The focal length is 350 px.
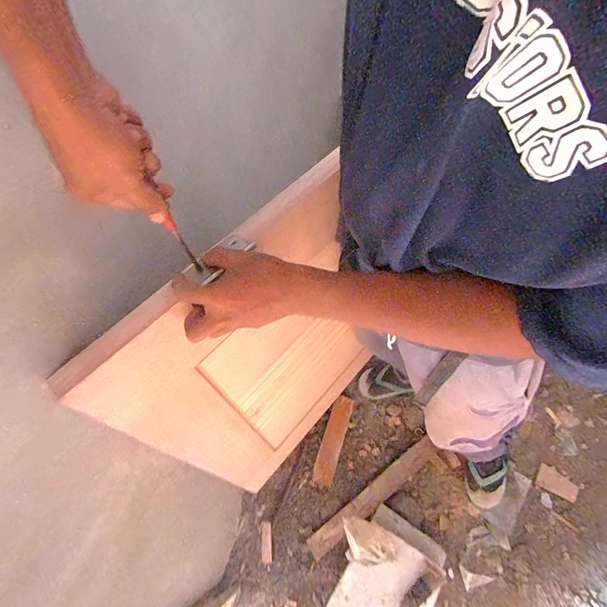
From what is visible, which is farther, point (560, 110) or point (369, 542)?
point (369, 542)

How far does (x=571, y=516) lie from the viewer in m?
0.957

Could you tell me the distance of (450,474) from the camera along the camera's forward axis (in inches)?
41.81

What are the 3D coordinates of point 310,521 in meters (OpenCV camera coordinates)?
(0.021, 0.642, 1.019)

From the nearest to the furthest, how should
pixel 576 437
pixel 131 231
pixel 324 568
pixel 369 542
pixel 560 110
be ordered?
pixel 560 110 → pixel 131 231 → pixel 369 542 → pixel 324 568 → pixel 576 437

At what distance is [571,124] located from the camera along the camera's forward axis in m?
0.159

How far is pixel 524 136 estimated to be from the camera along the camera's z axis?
178mm

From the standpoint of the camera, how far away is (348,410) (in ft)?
3.827

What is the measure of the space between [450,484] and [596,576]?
366mm

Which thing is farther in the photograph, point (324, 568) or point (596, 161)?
point (324, 568)

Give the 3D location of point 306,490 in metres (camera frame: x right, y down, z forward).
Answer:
(0.010, 0.574, 1.062)

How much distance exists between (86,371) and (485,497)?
1.119 meters

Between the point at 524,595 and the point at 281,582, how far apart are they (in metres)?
0.620

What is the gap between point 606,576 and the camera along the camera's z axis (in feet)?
2.819

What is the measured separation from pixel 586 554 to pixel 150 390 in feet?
3.826

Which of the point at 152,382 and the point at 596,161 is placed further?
the point at 152,382

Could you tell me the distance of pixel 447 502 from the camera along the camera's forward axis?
102.3 cm

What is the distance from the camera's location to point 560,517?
958 mm

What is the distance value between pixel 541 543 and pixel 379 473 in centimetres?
44.5

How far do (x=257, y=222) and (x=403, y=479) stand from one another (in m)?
0.955

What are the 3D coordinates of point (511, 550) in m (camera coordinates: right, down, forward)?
(0.560, 0.667, 0.932)

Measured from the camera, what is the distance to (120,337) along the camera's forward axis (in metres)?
0.371

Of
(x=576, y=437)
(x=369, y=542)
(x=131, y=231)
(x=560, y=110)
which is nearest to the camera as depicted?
(x=560, y=110)
